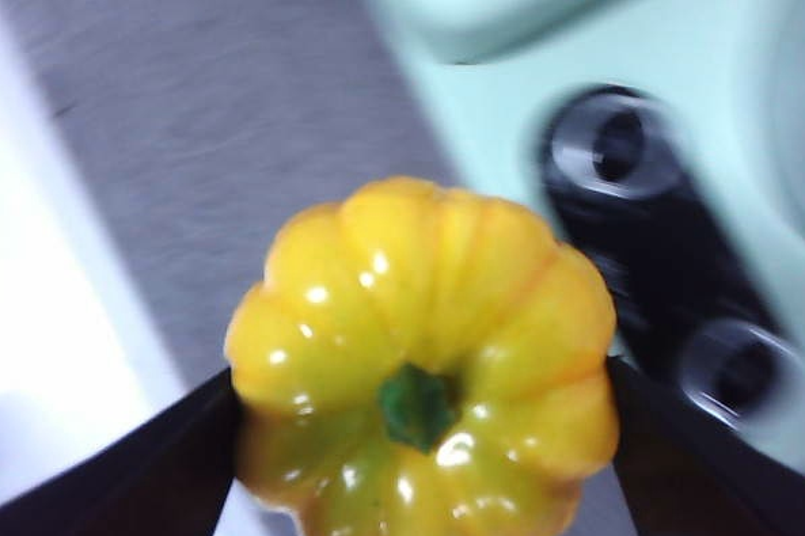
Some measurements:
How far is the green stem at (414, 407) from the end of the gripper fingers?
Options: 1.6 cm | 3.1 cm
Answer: 3.1 cm
